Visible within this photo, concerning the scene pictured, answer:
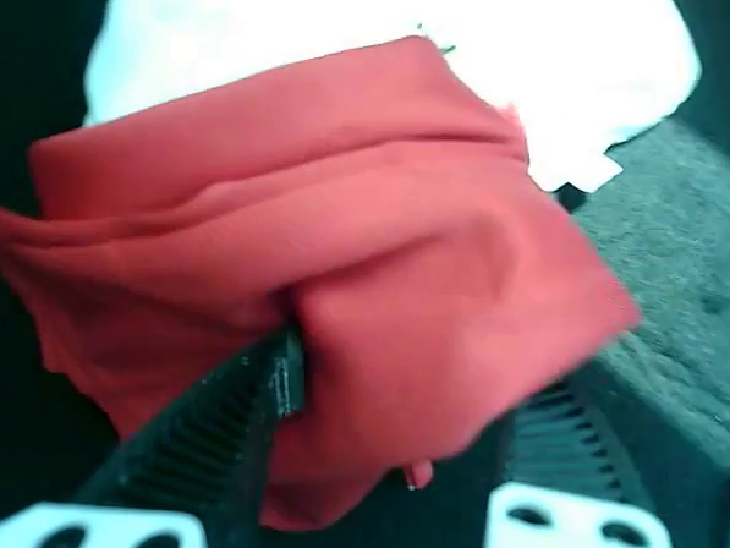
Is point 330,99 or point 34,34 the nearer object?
point 330,99

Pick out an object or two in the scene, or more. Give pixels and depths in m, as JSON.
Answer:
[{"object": "red shirt", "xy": [340, 226], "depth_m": 0.126}]

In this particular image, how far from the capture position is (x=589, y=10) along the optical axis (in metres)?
0.225

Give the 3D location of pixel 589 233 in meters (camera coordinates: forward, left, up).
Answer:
(0.226, -0.092, 0.017)

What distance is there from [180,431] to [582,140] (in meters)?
0.195

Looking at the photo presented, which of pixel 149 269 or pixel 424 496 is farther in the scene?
pixel 424 496

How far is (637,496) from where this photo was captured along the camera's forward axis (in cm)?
8.4

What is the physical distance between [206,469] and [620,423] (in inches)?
7.41

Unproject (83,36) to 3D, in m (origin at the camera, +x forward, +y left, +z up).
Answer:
(0.251, 0.128, 0.108)

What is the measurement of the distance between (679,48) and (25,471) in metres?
0.326

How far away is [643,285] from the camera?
0.224 metres

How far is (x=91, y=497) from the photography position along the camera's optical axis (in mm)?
79

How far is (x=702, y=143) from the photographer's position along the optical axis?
223 millimetres

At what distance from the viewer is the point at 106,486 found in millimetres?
82

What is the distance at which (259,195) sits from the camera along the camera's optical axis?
13.4 centimetres

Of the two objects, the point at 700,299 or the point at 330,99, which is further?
the point at 700,299

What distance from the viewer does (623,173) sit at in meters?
0.225

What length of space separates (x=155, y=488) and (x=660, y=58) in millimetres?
238
